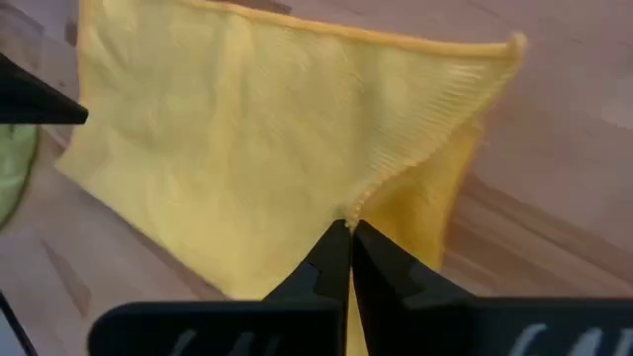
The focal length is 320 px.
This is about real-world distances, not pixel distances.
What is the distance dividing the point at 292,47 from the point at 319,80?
2.4 centimetres

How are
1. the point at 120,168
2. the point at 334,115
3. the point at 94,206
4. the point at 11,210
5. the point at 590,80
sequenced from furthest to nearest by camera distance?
the point at 11,210 → the point at 94,206 → the point at 120,168 → the point at 334,115 → the point at 590,80

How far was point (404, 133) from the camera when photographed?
0.132 meters

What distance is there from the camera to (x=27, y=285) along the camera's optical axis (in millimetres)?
341

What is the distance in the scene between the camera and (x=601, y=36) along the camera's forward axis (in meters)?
0.105

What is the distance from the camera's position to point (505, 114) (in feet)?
0.391

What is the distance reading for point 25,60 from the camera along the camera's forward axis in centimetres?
31.6

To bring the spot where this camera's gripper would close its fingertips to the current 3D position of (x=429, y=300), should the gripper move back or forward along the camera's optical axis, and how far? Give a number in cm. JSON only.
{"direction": "back", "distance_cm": 5.2}

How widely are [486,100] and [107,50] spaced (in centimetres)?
25.2

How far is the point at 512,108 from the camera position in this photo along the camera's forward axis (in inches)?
4.65

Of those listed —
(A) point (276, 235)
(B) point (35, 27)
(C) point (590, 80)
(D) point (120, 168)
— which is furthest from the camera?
(B) point (35, 27)

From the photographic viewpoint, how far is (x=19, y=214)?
34.3cm

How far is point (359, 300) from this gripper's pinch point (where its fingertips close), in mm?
25

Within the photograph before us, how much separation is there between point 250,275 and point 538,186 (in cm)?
14.3

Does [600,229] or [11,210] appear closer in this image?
[600,229]

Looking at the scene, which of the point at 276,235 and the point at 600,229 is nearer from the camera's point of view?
the point at 600,229

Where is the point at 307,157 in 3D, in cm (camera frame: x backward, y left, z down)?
(-15.7, 0.7, -1.1)

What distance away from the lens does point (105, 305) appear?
0.266 metres

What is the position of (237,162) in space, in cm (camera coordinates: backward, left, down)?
(-18.0, 4.7, -1.0)

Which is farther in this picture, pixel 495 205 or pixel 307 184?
pixel 307 184

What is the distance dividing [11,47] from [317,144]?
0.385 metres

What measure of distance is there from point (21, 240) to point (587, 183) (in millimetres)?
482

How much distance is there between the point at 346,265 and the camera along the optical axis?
0.072m

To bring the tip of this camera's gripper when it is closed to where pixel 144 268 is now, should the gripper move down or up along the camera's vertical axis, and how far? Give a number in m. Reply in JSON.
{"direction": "down", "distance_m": 0.047}

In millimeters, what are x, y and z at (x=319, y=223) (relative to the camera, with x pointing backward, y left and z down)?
(-155, 1, 21)

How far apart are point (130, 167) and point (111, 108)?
49 mm

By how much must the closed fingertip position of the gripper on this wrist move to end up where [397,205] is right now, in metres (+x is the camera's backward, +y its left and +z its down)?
(-0.026, -0.021, -0.008)
